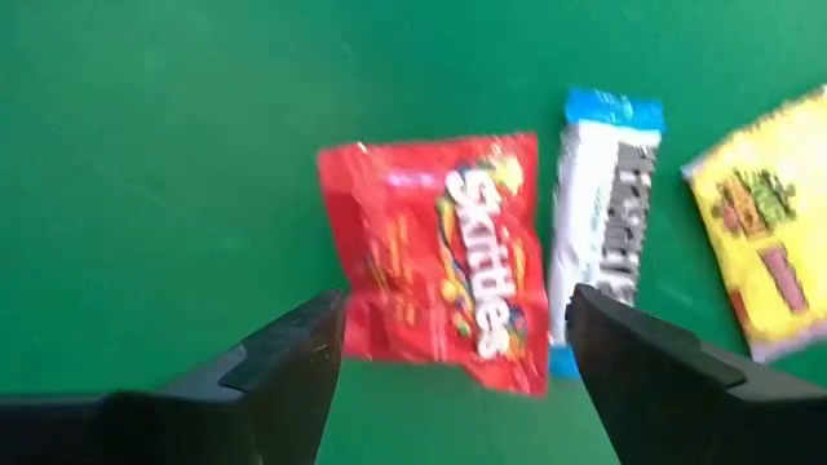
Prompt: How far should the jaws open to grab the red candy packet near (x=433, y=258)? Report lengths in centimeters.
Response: Probably around 6.1 centimetres.

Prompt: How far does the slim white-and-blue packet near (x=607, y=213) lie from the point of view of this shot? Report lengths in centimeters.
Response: The depth is 13.2 centimetres.

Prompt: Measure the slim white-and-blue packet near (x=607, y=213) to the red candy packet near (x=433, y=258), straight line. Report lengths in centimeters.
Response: They're about 5.7 centimetres apart.

